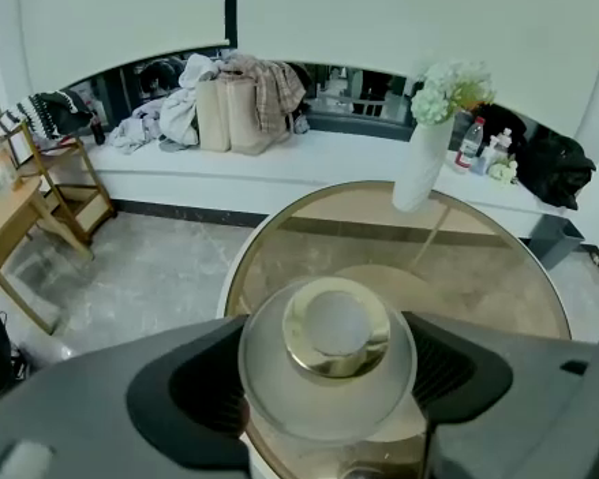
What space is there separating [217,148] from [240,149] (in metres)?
0.096

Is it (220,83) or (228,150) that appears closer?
(220,83)

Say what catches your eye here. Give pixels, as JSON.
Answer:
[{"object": "small container", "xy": [330, 329]}]

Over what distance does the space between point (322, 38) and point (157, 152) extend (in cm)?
78.6

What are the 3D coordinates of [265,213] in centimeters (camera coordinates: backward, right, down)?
(-91.9, -15.3, -11.4)

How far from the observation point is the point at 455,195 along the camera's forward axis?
662 mm

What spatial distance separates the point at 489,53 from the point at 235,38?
98.7cm

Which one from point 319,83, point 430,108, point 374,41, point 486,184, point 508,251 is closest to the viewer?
point 430,108

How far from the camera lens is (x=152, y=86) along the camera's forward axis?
1.101 m

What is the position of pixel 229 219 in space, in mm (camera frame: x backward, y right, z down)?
(-984, -336, -95)

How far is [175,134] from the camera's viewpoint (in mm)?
639

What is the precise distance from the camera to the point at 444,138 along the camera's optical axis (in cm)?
25.9

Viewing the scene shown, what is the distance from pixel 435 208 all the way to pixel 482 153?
484 millimetres

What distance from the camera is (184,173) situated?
81.3 centimetres

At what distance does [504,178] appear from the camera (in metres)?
0.612

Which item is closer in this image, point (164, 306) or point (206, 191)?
point (164, 306)

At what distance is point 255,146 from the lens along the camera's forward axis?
66.4cm

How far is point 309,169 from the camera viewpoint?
2.364 ft
